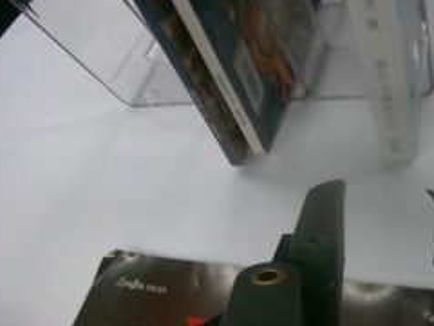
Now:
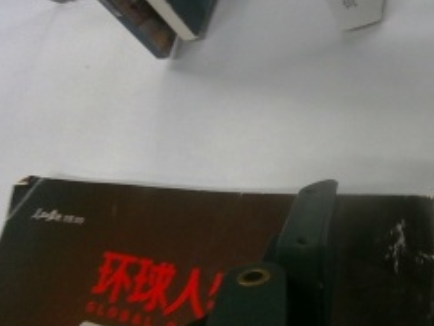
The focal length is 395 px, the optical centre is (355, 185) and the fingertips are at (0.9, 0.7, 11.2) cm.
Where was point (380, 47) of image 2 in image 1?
[413, 177]
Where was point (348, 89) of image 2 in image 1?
[389, 205]
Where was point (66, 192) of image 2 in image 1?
[149, 265]
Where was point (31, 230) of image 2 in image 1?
[114, 297]
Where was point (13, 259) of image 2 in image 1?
[96, 322]
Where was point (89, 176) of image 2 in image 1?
[166, 253]
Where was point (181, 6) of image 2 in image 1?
[260, 130]
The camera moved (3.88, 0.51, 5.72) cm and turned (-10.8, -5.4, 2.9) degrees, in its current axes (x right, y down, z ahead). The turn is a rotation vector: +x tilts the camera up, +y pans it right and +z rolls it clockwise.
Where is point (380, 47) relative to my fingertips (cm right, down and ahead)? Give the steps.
In image 1: (413, 177)
Lens distortion: small
Without the rotation = (413, 177) rotated by (10.8, 5.4, -2.9) degrees = (451, 96)
Parallax in x = 451 - 380 = 71 px
Pixels from centre = 451 - 355 = 96 px
Depth = (focal length * move right - pixels from centre * move ahead) / parallax = (395 * 3.88 - 96 * 5.72) / 71 = (1532.6 - 549.12) / 71 = 983.48 / 71 = 13.9 cm
Right of the camera = (x - centre x) * depth / focal length = (380 - 355) * 13.9 / 395 = 0.9 cm
Down from the camera = (y - centre y) * depth / focal length = (47 - 185) * 13.9 / 395 = -4.9 cm
From the fingertips = (right, down, depth) - fingertips = (0.9, -4.9, 13.9) - (0.9, 0.7, 11.2) = (0.0, -5.6, 2.7) cm
Between the fingers? no
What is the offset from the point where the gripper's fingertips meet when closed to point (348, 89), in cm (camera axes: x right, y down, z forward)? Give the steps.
In image 1: (389, 205)
Lens distortion: small
Without the rotation = (389, 205) rotated by (10.8, 5.4, -2.9) degrees = (427, 127)
Parallax in x = 427 - 348 = 79 px
Pixels from centre = 427 - 355 = 72 px
Depth = (focal length * move right - pixels from centre * move ahead) / parallax = (395 * 3.88 - 72 * 5.72) / 79 = (1532.6 - 411.84) / 79 = 1120.76 / 79 = 14.2 cm
Right of the camera = (x - centre x) * depth / focal length = (348 - 355) * 14.2 / 395 = -0.3 cm
Down from the camera = (y - centre y) * depth / focal length = (89 - 185) * 14.2 / 395 = -3.5 cm
From the fingertips = (right, down, depth) - fingertips = (-0.3, -3.5, 14.2) - (0.9, 0.7, 11.2) = (-1.2, -4.2, 3.0) cm
Between the fingers? no
